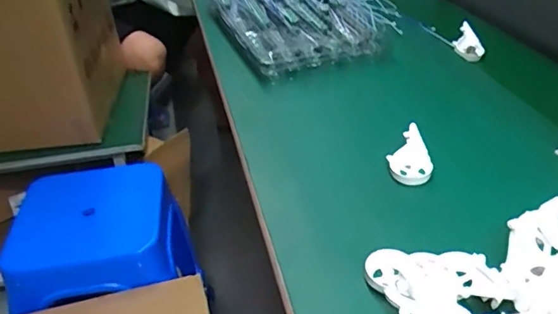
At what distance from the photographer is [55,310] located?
896mm

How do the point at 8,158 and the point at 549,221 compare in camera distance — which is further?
the point at 8,158

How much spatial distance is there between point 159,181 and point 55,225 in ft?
1.105

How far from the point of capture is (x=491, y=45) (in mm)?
830

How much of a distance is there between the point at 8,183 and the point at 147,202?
31.0cm

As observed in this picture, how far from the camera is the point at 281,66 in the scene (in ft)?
2.559

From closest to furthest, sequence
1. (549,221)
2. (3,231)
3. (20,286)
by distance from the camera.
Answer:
(549,221) < (20,286) < (3,231)

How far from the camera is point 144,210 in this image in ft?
3.906

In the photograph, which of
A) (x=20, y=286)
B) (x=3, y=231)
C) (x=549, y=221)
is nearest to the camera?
(x=549, y=221)

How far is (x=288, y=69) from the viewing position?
779mm

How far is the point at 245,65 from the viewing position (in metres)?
0.863

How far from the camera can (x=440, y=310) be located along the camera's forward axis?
15.51 inches

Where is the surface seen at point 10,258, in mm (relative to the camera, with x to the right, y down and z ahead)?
(-691, 261, 1303)

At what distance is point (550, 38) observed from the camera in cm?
197.9

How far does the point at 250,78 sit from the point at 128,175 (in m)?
0.433

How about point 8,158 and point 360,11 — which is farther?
point 8,158

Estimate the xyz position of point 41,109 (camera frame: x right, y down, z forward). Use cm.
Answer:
(-43.8, -8.8, 93.3)

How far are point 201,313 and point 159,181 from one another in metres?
0.393

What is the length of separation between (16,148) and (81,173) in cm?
13.7

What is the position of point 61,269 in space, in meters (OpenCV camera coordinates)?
(-0.383, 0.198, 0.893)

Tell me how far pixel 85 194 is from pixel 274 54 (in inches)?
24.37

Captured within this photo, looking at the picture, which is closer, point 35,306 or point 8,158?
point 35,306

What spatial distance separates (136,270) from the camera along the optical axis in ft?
3.030
